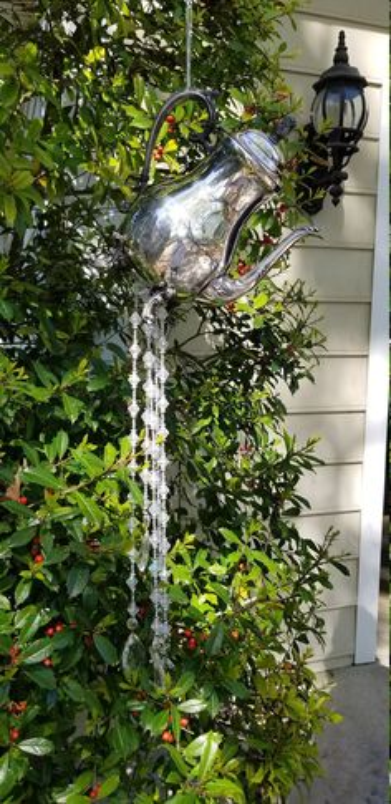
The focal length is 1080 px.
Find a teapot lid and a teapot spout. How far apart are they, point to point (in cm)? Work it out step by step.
Teapot lid: at (262, 151), depth ≈ 125.7 cm
Teapot spout: at (249, 282), depth ≈ 132.6 cm
Offset in the image plane ≈ 14.5 cm
Depth offset = 132.6 - 125.7 = 6.9 cm
Straight-line distance = sqrt(offset in the image plane^2 + depth offset^2) = sqrt(14.5^2 + 6.9^2) = 16.1 cm
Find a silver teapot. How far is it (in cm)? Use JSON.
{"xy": [204, 213], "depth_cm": 128.7}
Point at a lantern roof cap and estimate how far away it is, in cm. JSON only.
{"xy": [340, 68], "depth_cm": 224.1}
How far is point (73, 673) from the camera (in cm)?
136.0
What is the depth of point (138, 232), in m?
1.31
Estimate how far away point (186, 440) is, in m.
1.58
